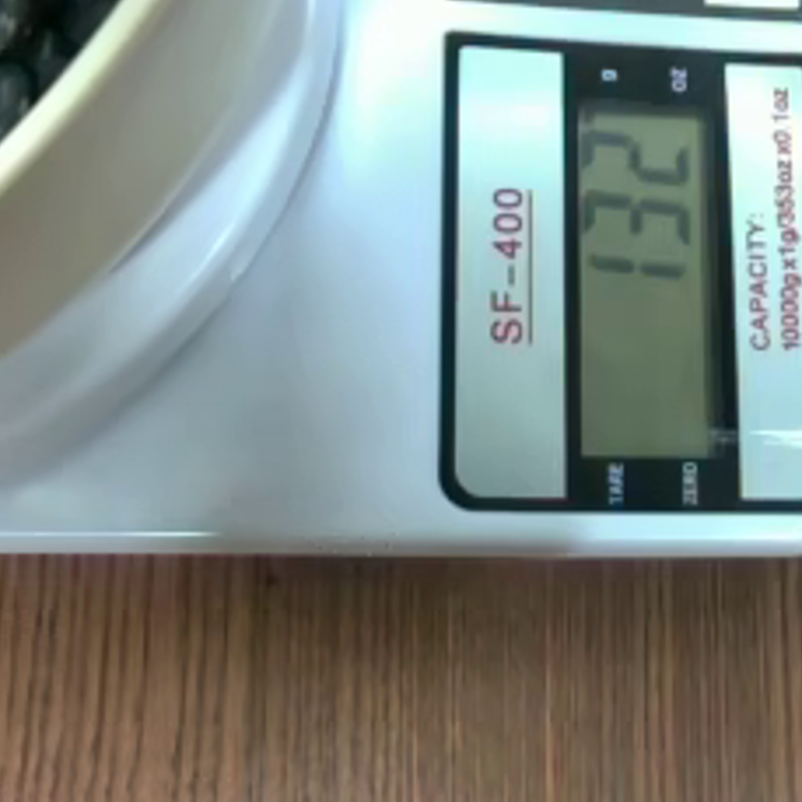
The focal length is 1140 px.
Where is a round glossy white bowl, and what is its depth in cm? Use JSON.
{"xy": [96, 148], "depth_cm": 8.1}
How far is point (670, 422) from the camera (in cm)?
15.8
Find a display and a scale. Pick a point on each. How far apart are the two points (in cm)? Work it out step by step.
Display: pixel (639, 173), depth ~ 16.3 cm
Scale: pixel (478, 330), depth ~ 15.6 cm
Offset in the image plane ~ 3.2 cm
Depth offset = 16.3 - 15.6 = 0.7 cm
Total distance = sqrt(offset in the image plane**2 + depth offset**2) = sqrt(3.2**2 + 0.7**2) = 3.3 cm
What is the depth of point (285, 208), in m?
0.16
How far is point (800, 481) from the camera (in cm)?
15.8
